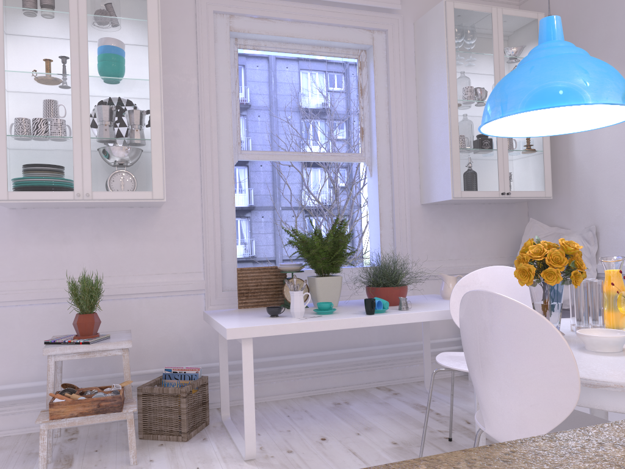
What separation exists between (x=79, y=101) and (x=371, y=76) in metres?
2.00

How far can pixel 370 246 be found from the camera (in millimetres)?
3965

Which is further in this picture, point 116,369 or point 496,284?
point 116,369

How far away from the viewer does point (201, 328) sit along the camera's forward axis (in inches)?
132

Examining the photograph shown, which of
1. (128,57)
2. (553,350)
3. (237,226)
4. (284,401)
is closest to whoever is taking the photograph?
(553,350)

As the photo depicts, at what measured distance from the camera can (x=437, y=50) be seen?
363 centimetres

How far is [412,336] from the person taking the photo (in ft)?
12.6

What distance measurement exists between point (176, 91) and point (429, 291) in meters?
2.19

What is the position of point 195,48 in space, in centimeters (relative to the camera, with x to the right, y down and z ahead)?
(-73, -116, 338)

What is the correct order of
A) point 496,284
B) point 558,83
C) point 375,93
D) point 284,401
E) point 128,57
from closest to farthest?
point 558,83, point 496,284, point 128,57, point 284,401, point 375,93

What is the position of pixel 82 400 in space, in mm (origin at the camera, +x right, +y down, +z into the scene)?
(-1013, 733, 2385)

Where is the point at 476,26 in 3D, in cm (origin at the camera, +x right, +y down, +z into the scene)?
(109, -139, 361)

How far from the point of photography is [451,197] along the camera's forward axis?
11.5 feet

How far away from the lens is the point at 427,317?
2.72 meters

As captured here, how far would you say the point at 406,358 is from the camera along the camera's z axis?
3.81 metres

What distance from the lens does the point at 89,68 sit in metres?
2.81

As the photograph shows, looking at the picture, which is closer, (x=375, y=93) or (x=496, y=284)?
(x=496, y=284)

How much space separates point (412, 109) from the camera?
3880 mm

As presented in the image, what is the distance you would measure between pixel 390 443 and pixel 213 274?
4.80 ft

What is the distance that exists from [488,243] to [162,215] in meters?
2.37

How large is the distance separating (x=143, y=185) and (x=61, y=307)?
0.89 meters

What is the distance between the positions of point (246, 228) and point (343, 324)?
443cm

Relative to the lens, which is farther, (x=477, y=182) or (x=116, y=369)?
(x=477, y=182)
